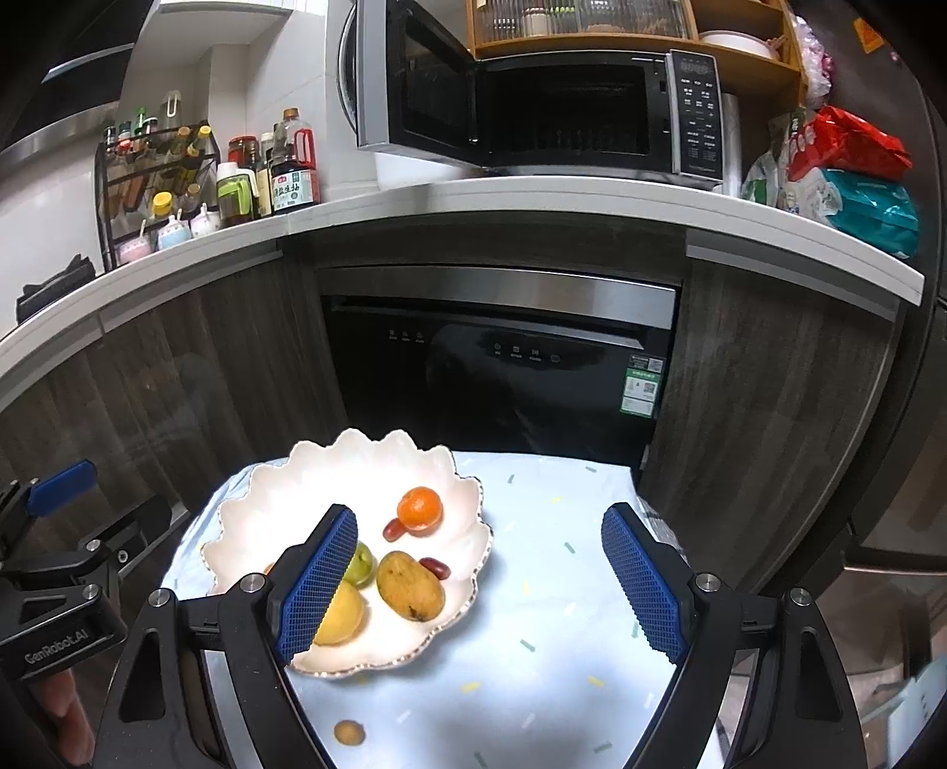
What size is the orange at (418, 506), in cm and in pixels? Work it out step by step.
True size: about 4.1 cm
Endpoints: (410, 490), (428, 527)
Apparent size = sqrt((428 - 410)^2 + (527 - 490)^2) = 41 px
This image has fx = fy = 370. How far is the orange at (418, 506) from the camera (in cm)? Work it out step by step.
Depth = focal length * true size / apparent size = 370 * 4.1 / 41 = 37.0 cm
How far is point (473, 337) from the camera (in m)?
0.514
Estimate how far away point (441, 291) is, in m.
0.495
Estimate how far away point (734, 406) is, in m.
0.381
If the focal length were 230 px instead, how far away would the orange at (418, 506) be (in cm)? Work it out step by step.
Depth = focal length * true size / apparent size = 230 * 4.1 / 41 = 23.0 cm
